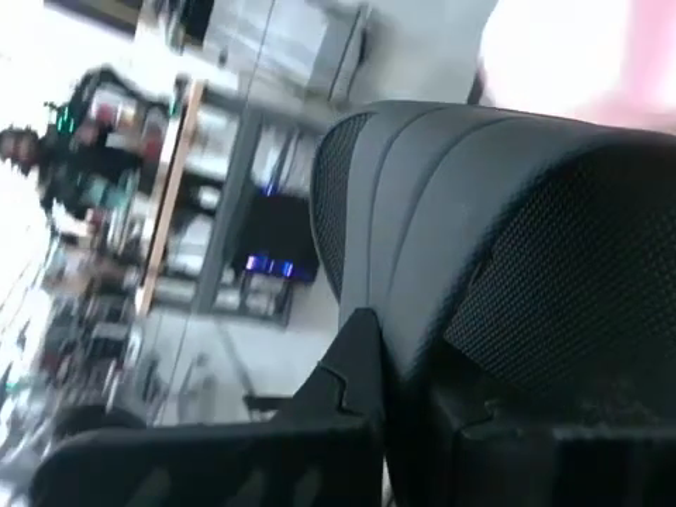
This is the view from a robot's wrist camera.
### What's the camera's distance to the spot at pixel (x=202, y=417)? Reply in plain English.
The depth is 376 cm.

### Judging by depth only, is the spot at pixel (x=24, y=438) nearer to the viewer than the spot at pixel (x=124, y=180)? True or false?
false

### Is the spot at pixel (x=80, y=95) more than 100 cm from where the picture was taken? True or false?
true

